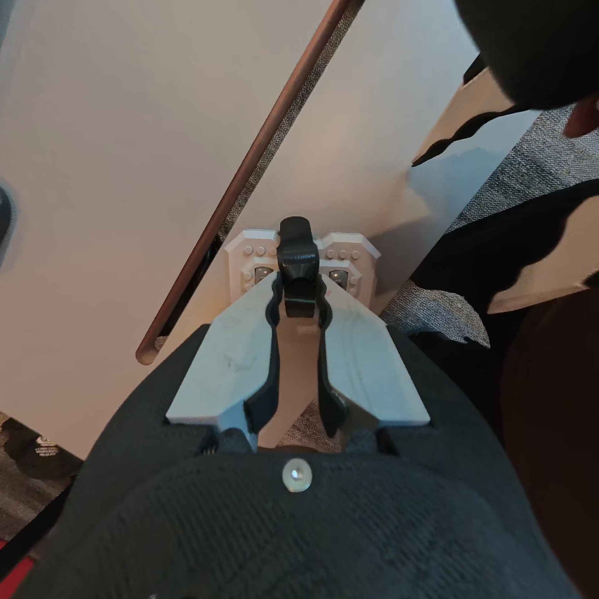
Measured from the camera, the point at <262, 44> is 198 millimeters away.
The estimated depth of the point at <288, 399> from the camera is 258 millimeters.
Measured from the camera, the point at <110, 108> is 215 millimeters away.
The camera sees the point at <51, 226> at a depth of 240 millimeters.
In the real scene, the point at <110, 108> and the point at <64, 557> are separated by 296 millimeters, point to point.
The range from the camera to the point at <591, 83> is 42 millimeters.
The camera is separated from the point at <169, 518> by 44 millimeters.
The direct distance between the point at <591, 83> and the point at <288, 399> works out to 264 millimeters.
